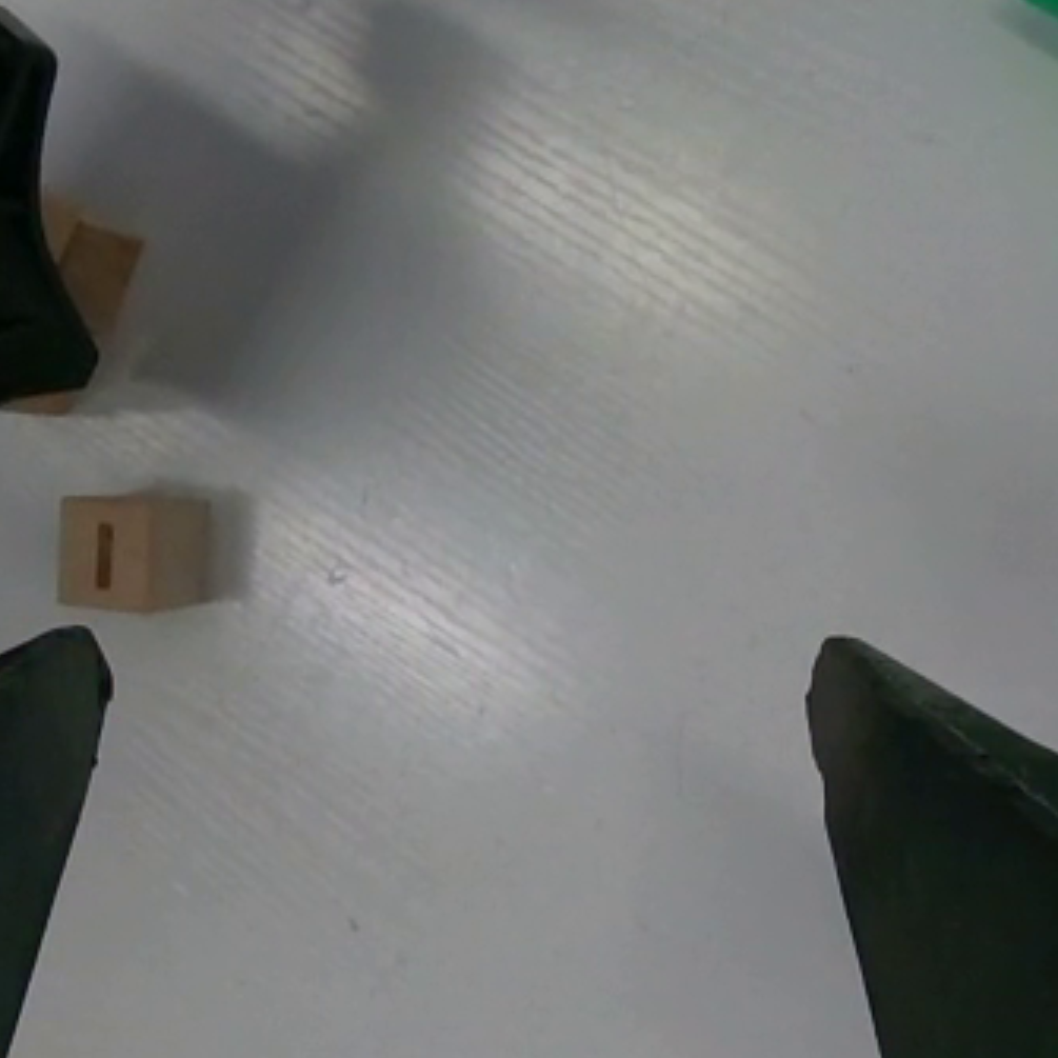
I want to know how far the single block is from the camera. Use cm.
about 33.5 centimetres
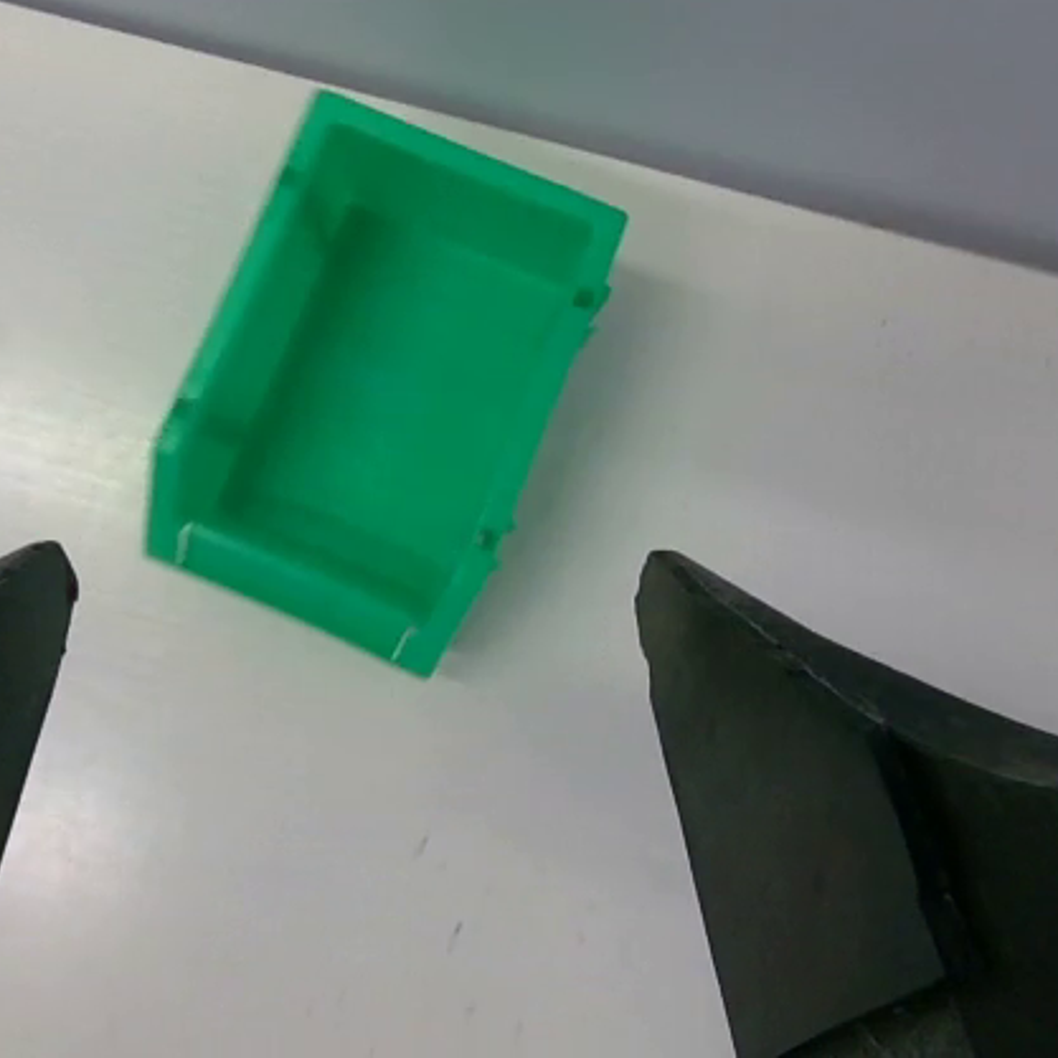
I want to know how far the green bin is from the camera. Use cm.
about 41.7 centimetres
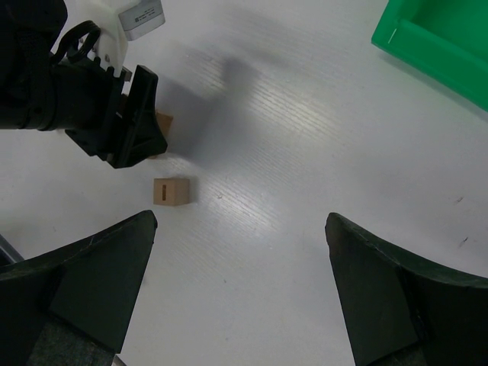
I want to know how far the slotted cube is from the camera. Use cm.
about 33.8 centimetres
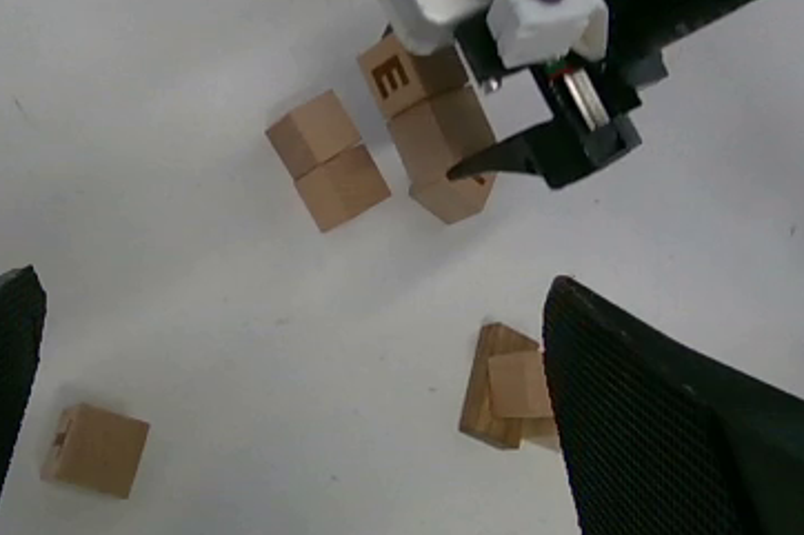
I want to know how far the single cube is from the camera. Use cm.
about 33.4 centimetres
